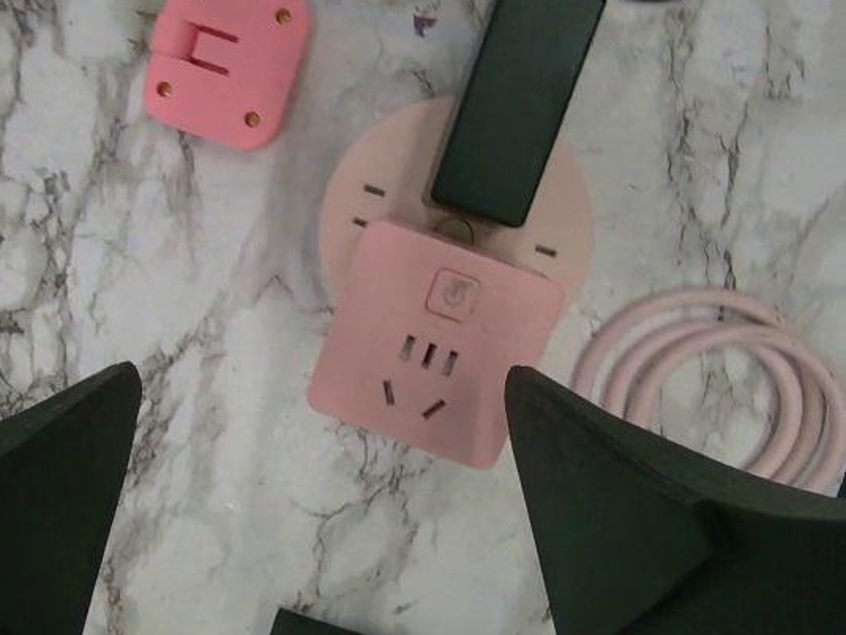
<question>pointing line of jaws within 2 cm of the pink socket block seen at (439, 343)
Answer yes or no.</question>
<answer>no</answer>
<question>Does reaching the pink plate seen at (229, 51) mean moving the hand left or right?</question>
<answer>left</answer>
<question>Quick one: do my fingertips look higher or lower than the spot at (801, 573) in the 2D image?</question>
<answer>higher</answer>
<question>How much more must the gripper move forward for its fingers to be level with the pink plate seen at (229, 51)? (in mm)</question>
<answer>about 144 mm</answer>
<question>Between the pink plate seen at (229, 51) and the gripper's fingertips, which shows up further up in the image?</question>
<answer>the pink plate seen at (229, 51)</answer>
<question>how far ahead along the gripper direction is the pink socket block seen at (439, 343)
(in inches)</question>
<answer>about 0.9 in</answer>
